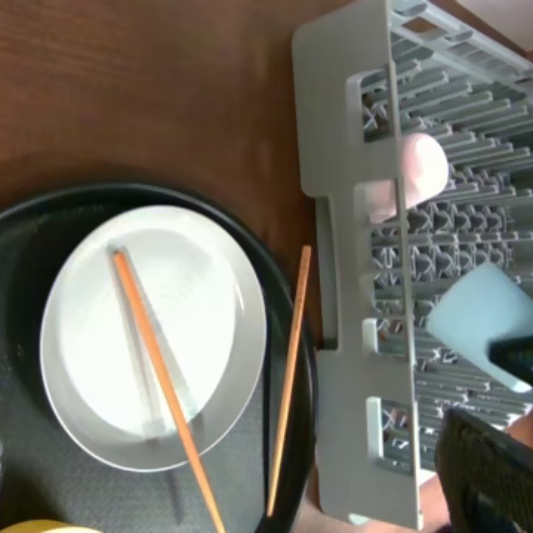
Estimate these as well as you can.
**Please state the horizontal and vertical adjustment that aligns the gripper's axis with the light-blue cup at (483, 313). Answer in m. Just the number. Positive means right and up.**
[0.196, -0.117]

